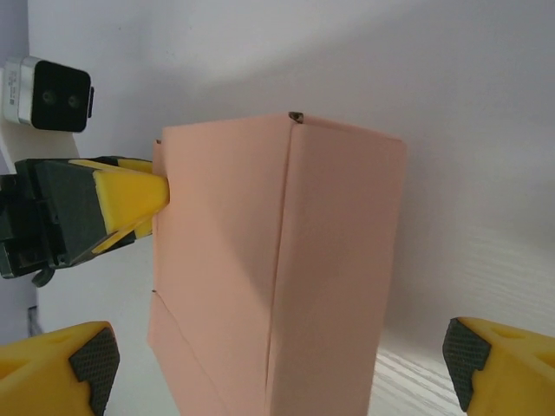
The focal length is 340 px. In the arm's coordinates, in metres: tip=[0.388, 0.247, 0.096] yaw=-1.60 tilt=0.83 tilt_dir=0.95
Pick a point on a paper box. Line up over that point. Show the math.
Paper box: pixel (274, 231)
Going straight down, the gripper lands at: (282, 336)
Error right in the picture ≈ -0.001 m
Error up in the picture ≈ 0.029 m
Picture right, in the arm's axes = (cos(yaw), sin(yaw)) = (cos(-1.60), sin(-1.60)) = (-0.029, -1.000)
Picture up, in the arm's axes = (-sin(yaw), cos(yaw)) = (1.000, -0.029)
Move = error right · picture right + error up · picture up = -0.001 · (-0.029, -1.000) + 0.029 · (1.000, -0.029) = (0.029, 0.000) m
Target = tip + move = (0.388, 0.247) + (0.029, 0.000) = (0.417, 0.247) m
Length of the move = √(0.029² + 0.000²) = 0.029 m
Lined up before moving (within 0.02 m)? 0.029 ≥ 0.02, so no
